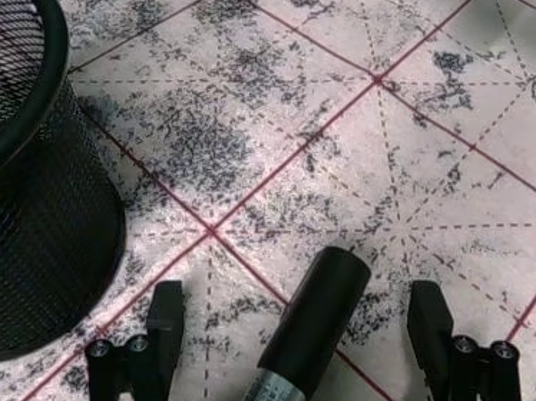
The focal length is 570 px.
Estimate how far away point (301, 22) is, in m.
0.274
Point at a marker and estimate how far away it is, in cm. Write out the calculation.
Position in the image: (301, 340)
Edge pixels: (277, 328), (331, 355)
Size in the image = √((331 − 277)² + (355 − 328)²) = 60 px
Physical size ≈ 1.8 cm
Distance from the camera = focal length × physical size / size in the image = 570 × 1.8 / 60 = 17.1 cm
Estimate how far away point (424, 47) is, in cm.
26.5
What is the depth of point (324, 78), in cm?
25.2
